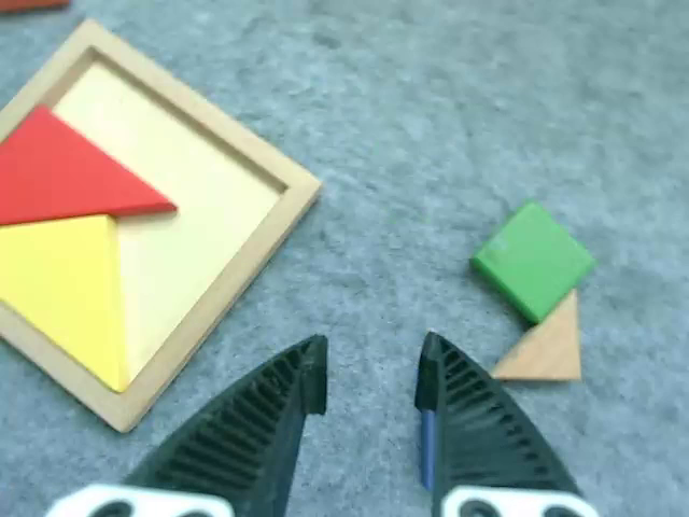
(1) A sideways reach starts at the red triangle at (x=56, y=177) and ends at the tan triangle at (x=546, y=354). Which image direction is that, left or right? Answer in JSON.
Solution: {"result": "right"}
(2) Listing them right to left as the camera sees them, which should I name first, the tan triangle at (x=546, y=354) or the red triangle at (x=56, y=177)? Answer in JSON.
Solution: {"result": "the tan triangle"}
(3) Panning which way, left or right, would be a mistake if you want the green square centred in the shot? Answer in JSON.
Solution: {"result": "left"}
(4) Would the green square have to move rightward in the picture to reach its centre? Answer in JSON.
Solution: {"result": "no"}
